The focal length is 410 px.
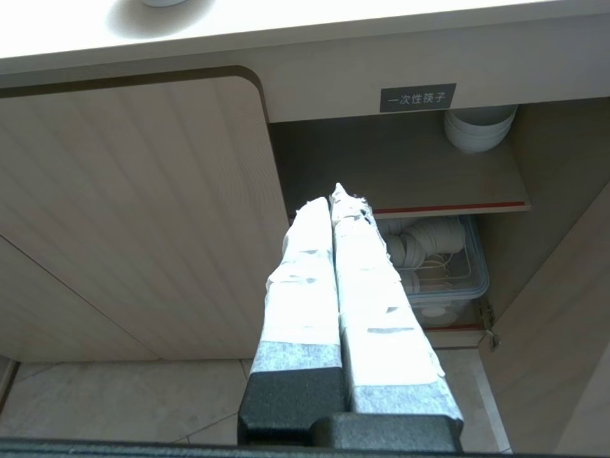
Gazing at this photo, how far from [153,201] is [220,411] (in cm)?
73.1

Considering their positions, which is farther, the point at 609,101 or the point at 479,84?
the point at 609,101

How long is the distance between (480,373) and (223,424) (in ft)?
2.125

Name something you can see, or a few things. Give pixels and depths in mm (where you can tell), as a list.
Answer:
- black label (417, 98): 381 mm
- clear bin (448, 268)

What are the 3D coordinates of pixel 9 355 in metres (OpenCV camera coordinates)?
(-0.769, 0.328, 1.036)

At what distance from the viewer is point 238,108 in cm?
37.1

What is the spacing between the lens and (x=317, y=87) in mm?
366

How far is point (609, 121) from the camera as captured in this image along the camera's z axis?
1.578ft

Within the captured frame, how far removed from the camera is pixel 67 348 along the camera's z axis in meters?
0.986

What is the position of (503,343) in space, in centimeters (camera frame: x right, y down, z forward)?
(41.1, 23.5, 84.1)

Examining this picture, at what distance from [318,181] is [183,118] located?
16.42 inches

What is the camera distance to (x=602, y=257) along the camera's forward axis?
520 millimetres

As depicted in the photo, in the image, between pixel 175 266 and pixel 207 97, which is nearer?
pixel 207 97

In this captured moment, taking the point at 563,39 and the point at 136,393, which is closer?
the point at 563,39

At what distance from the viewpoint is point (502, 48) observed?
325mm

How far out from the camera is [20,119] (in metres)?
0.378

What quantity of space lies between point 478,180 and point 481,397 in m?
0.558

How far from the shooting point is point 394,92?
1.226 feet
